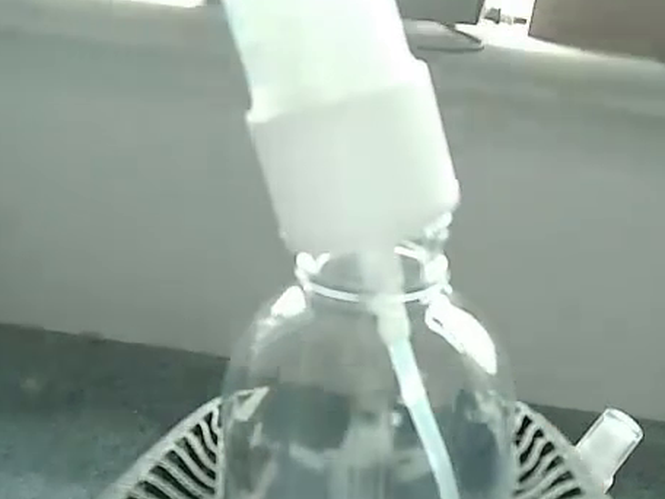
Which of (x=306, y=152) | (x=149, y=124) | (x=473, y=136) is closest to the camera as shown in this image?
(x=306, y=152)

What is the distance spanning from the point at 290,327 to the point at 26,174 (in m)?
0.496

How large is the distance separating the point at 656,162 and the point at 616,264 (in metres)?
0.079

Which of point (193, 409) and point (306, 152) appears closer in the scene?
point (306, 152)

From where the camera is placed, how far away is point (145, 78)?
485mm

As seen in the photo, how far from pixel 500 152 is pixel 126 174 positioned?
0.927 feet

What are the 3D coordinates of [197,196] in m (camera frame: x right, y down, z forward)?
(-0.104, -0.041, 0.514)

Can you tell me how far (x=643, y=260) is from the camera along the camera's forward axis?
1.533ft

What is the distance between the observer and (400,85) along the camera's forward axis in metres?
0.084

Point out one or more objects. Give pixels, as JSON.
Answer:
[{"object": "clear bottle", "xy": [347, 464]}]

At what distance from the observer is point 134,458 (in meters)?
0.437

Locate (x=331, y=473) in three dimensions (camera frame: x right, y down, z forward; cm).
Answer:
(0.0, 3.2, 9.3)

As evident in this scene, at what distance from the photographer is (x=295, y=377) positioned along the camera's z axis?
95 millimetres

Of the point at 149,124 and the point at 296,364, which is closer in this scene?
the point at 296,364

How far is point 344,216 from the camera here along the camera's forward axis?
85 millimetres

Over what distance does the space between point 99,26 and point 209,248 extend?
0.574ft

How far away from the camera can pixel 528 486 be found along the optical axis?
0.098m

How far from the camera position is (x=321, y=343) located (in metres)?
0.094
